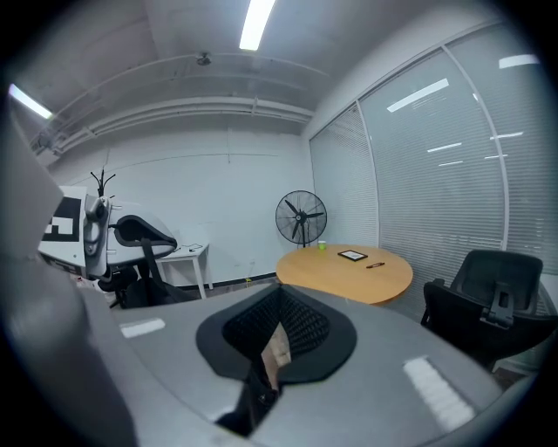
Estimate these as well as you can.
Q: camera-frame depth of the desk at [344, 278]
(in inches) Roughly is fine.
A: 27
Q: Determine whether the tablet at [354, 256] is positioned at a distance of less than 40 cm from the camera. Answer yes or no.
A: No
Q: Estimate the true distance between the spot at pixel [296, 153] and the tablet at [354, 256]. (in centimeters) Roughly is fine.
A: 203
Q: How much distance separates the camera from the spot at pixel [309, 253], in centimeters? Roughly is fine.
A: 116
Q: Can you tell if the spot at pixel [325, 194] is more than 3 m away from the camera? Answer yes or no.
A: No
